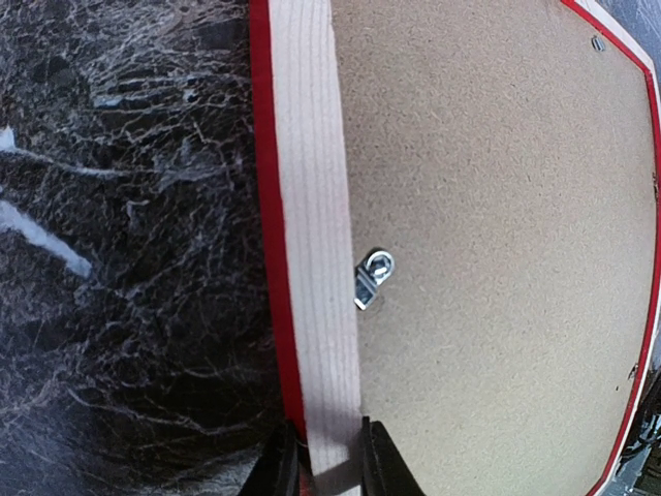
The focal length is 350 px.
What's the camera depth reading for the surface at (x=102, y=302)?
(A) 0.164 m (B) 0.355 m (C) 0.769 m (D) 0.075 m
D
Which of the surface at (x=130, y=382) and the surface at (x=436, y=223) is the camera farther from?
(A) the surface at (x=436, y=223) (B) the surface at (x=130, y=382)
A
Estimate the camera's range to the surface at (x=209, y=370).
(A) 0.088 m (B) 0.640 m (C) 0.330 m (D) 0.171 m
A
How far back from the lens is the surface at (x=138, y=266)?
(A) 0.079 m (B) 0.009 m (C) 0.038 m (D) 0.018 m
A
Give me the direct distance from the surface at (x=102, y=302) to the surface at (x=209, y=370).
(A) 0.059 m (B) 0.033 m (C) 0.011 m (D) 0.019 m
B
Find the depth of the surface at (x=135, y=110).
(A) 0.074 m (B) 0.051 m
A
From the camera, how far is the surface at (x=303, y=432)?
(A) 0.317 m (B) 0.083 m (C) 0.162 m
B
